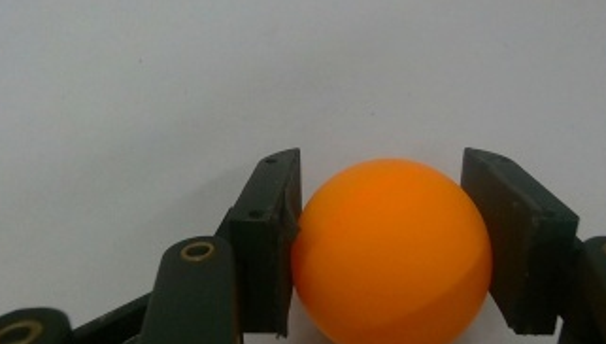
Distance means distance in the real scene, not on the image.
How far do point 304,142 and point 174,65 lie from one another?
5.9 cm

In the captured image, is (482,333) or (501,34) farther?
(501,34)

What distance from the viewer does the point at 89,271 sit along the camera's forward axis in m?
0.119

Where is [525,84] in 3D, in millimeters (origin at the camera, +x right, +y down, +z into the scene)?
(79, -31, 139)

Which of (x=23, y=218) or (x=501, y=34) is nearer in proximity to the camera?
(x=23, y=218)

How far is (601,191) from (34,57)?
20.1 cm

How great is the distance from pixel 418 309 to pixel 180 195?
0.086 meters

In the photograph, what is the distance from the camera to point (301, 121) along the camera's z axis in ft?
0.453

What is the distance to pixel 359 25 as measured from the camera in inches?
6.21

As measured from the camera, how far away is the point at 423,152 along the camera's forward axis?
0.425 ft

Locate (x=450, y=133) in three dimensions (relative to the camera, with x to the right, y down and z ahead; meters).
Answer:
(0.049, -0.013, 0.132)

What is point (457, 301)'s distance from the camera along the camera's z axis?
0.066 m

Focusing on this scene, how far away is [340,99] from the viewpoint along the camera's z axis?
0.141 m

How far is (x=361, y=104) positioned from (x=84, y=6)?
0.120 metres

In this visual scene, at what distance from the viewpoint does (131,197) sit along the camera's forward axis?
0.129 m

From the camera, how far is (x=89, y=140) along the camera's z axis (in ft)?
0.462

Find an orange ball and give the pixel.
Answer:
(391, 258)

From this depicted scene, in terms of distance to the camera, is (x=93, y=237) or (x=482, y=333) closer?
(x=482, y=333)
